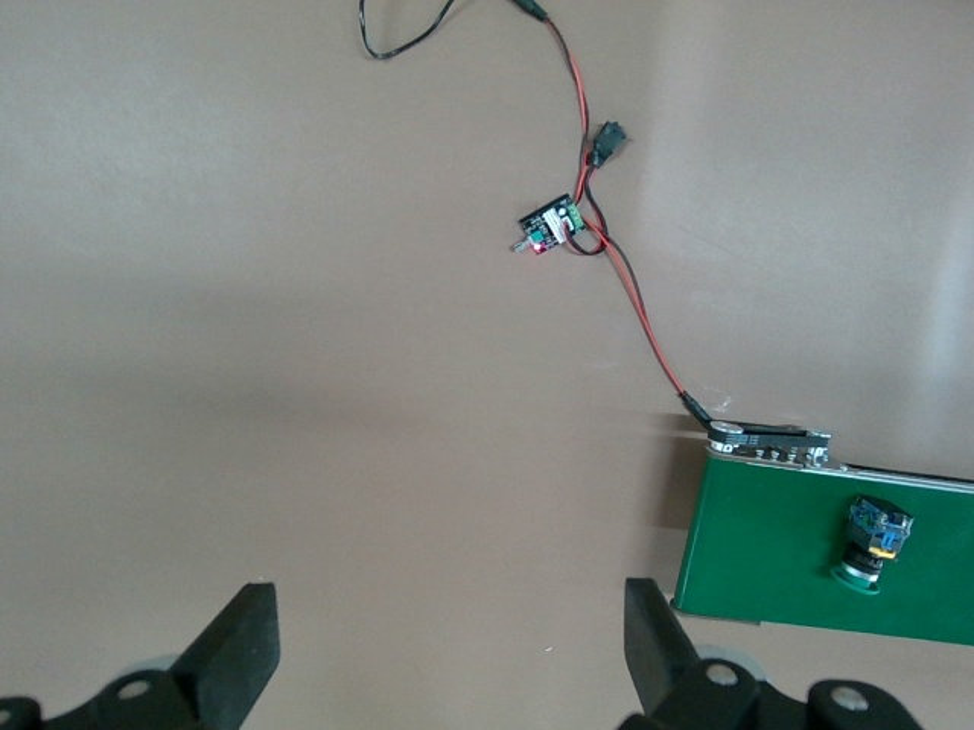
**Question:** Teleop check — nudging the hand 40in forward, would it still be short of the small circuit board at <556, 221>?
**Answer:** Nope

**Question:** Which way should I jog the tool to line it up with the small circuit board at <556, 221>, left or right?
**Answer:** right

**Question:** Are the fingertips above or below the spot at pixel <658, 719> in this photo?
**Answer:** Above

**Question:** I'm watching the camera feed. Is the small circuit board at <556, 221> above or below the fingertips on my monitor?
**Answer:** Above

